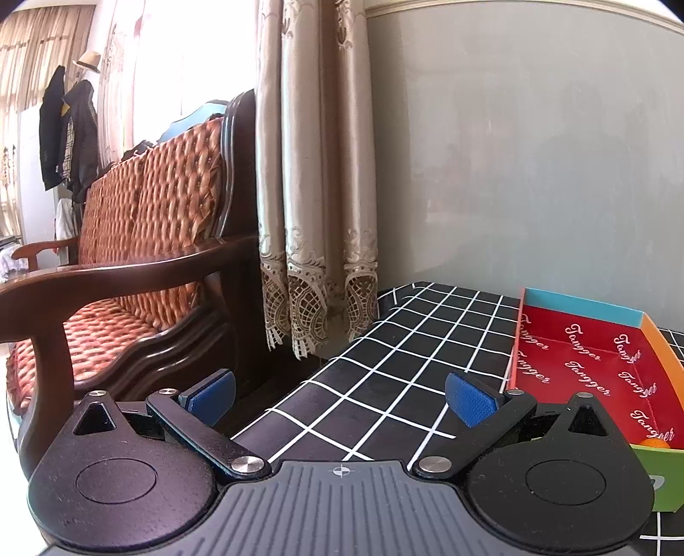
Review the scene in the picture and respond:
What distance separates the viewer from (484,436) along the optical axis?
69 mm

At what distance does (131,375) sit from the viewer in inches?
18.62

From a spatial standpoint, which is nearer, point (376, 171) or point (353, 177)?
point (353, 177)

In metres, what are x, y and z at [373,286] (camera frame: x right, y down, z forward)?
(0.058, -0.016, 0.578)

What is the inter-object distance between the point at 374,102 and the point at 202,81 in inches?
31.88

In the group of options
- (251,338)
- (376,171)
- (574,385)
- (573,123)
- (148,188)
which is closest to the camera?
(574,385)

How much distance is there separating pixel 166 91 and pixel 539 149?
1.442 m

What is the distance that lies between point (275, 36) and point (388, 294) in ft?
1.703

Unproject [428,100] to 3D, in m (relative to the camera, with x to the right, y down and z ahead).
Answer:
(0.154, -0.344, 0.476)

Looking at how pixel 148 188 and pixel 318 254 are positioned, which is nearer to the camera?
pixel 318 254

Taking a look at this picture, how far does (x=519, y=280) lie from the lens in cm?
48.6

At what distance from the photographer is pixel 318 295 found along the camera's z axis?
0.541 m

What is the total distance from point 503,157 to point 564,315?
28.4 cm

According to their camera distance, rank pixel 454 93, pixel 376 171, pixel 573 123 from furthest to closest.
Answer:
1. pixel 376 171
2. pixel 454 93
3. pixel 573 123

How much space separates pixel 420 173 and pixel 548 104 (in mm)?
270

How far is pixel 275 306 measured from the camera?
562 mm

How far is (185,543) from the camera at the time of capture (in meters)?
0.035

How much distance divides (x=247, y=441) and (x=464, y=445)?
0.184 m

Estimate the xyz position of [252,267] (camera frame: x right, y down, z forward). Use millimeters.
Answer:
(-177, -55, 621)

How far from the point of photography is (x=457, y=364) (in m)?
0.298

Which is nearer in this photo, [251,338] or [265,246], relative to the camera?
[265,246]

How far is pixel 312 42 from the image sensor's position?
410 millimetres

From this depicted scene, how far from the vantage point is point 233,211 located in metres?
0.606
